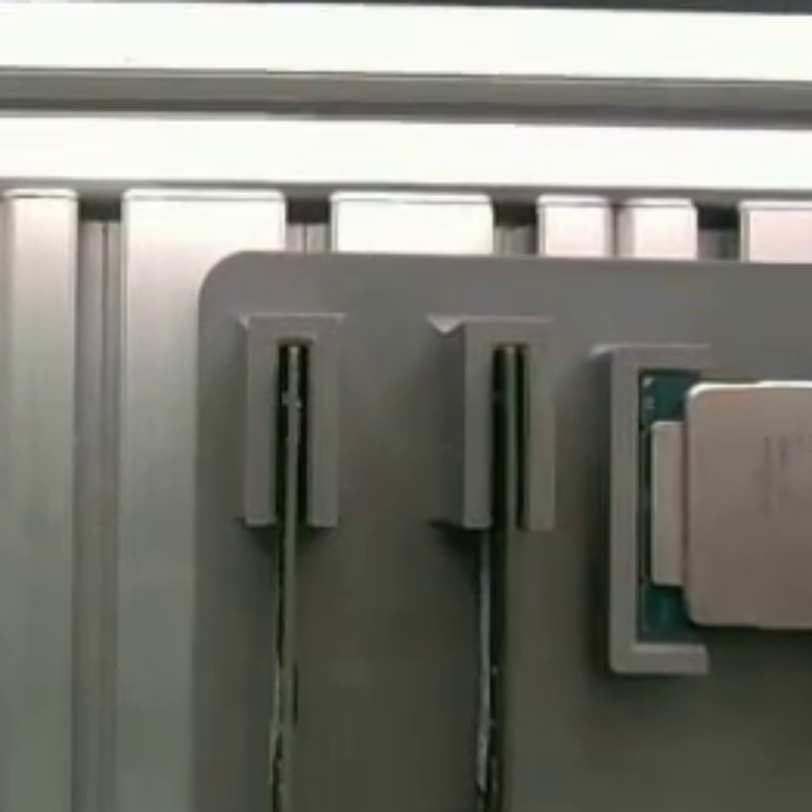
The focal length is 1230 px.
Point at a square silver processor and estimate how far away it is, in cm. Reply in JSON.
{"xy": [794, 537], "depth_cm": 21.3}
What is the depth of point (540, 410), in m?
0.203
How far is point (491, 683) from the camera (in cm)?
21.1
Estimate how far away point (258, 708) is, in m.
0.223
